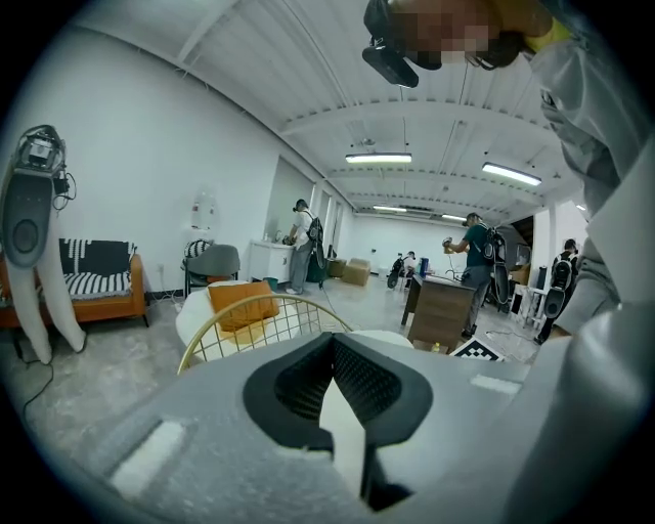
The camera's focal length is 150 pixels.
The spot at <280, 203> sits 115 inches from the camera.
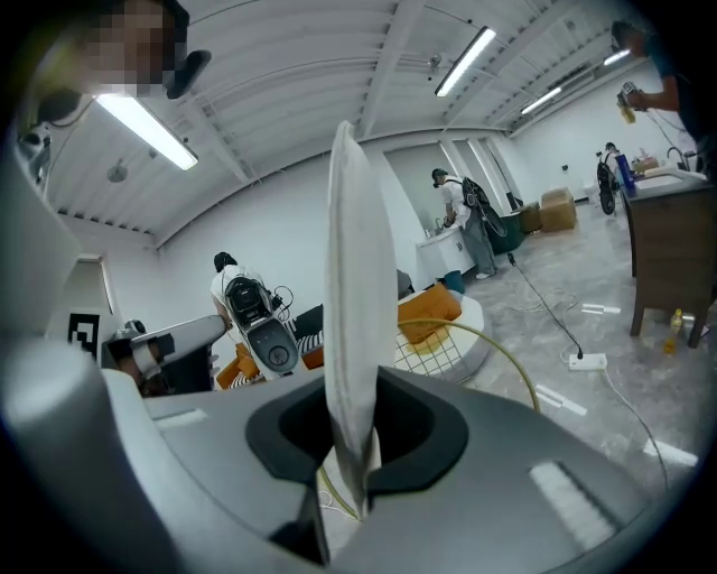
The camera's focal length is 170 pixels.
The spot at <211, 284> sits 83 inches from the camera.
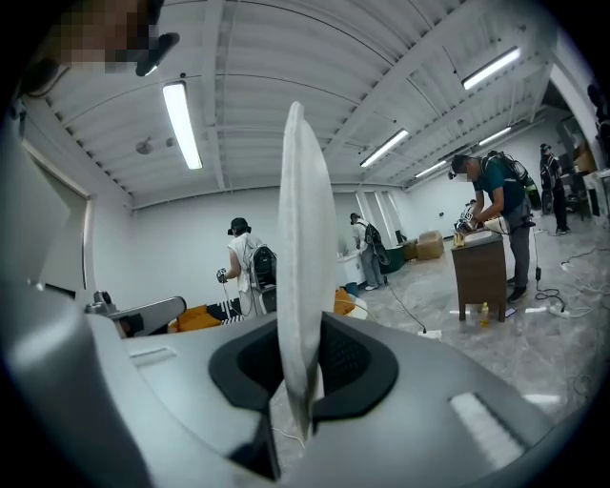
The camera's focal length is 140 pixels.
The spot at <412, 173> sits 161 inches from the camera.
